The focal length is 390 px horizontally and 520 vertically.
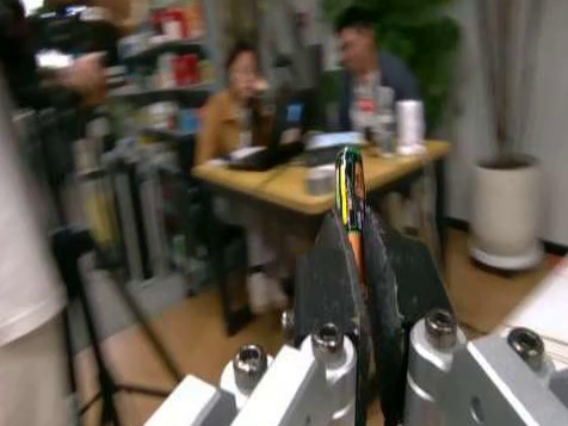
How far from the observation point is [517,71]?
2171mm

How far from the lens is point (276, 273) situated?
6.939 feet

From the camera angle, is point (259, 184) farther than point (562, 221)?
No

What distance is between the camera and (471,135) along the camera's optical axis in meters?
2.59

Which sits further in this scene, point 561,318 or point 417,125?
point 417,125

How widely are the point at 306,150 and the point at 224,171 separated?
0.39 metres

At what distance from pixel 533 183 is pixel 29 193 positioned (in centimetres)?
220.9

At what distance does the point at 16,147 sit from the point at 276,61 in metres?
2.88

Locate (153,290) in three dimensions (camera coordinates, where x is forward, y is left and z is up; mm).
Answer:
(2748, 903, -410)

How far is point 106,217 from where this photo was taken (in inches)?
109.41

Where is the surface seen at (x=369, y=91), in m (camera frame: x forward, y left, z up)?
(1.837, -0.412, 0.433)

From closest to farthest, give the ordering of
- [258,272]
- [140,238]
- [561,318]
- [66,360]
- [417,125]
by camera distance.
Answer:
[561,318] < [66,360] < [417,125] < [258,272] < [140,238]

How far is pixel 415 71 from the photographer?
7.873 feet

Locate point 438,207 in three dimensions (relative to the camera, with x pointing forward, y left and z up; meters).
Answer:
(1.617, -0.668, 0.018)

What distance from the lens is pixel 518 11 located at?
2.12 m

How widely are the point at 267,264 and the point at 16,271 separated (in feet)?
4.91

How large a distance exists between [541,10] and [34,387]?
2534 mm

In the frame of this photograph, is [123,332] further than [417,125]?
Yes

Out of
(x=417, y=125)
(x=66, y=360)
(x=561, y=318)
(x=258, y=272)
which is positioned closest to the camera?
(x=561, y=318)

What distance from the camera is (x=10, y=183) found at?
61.3cm

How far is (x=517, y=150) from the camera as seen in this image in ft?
7.25

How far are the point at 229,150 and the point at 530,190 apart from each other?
1.63 metres

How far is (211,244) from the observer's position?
6.688 feet
